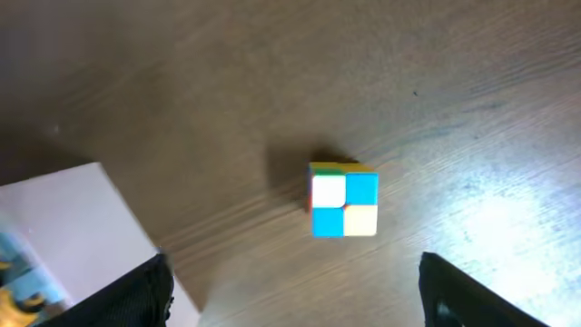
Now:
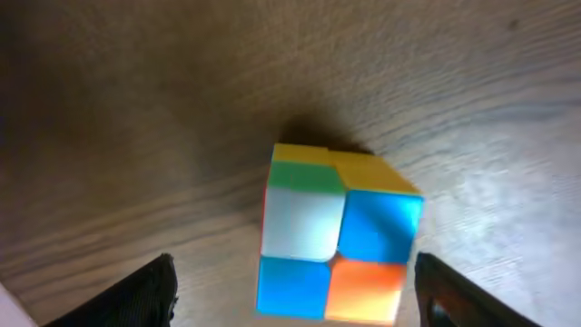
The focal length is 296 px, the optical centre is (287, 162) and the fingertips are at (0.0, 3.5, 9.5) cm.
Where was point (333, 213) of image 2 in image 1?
[341, 184]
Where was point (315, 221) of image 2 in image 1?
[334, 189]
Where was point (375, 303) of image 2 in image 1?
[365, 225]
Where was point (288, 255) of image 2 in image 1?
[325, 206]
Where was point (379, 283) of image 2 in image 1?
[365, 214]
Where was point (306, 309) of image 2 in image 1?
[335, 232]
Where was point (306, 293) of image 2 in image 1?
[335, 223]
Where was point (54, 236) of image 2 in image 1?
[196, 225]
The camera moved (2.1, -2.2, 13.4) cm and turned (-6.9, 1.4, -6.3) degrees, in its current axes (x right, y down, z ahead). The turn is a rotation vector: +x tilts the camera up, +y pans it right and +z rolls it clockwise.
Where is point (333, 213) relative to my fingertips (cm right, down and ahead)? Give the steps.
Same point in image 1: (341, 184)
Lens distortion: small
With the camera's turn undone = (341, 184) rotated by (6.9, -1.4, 6.3) degrees = (333, 154)
Shift in y = 154 − 213 = -59 px
Pixels from centre = 154 − 162 = -8 px
Depth = (focal length × move down − pixels from centre × move ahead) ÷ shift = (296 × (-2.2) − (-8) × 13.4) ÷ (-59) = (-651.2 − (-107.2)) ÷ (-59) = -544 ÷ (-59) = 9.2 cm
Right of the camera = (x − centre x) × depth ÷ focal length = (333 − 287) × 9.2 ÷ 296 = 1.4 cm
Down from the camera = (y − centre y) × depth ÷ focal length = (213 − 162) × 9.2 ÷ 296 = 1.6 cm
Offset = (right, down, depth) − fingertips = (1.4, 1.6, 9.2) − (0.0, 3.5, 9.5) = (1.4, -1.9, -0.3) cm
If I closed now, would that point be between the fingertips? no
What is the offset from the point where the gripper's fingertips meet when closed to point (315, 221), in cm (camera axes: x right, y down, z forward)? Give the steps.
Same point in image 1: (334, 189)
Lens distortion: small
With the camera's turn undone = (334, 189) rotated by (6.9, -1.4, 6.3) degrees = (325, 158)
Shift in y = 158 − 221 = -63 px
Pixels from centre = 158 − 162 = -4 px
Depth = (focal length × move down − pixels from centre × move ahead) ÷ shift = (296 × (-2.2) − (-4) × 13.4) ÷ (-63) = (-651.2 − (-53.6)) ÷ (-63) = -597.6 ÷ (-63) = 9.5 cm
Right of the camera = (x − centre x) × depth ÷ focal length = (315 − 287) × 9.5 ÷ 296 = 0.9 cm
Down from the camera = (y − centre y) × depth ÷ focal length = (221 − 162) × 9.5 ÷ 296 = 1.9 cm
Offset = (right, down, depth) − fingertips = (0.9, 1.9, 9.5) − (0.0, 3.5, 9.5) = (0.9, -1.6, 0.0) cm
If I closed now, would that point be between the fingertips? maybe
